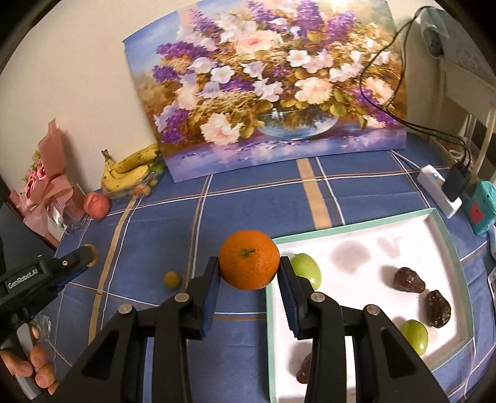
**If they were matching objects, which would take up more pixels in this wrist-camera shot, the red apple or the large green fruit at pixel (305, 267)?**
the large green fruit

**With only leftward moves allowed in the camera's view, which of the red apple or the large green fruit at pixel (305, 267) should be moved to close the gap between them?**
the large green fruit

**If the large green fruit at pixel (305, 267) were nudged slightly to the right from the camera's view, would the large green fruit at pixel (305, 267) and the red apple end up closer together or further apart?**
further apart

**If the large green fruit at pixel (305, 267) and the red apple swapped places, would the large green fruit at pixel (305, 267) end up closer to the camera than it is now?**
no

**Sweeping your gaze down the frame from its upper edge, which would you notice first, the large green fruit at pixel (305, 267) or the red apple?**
the red apple

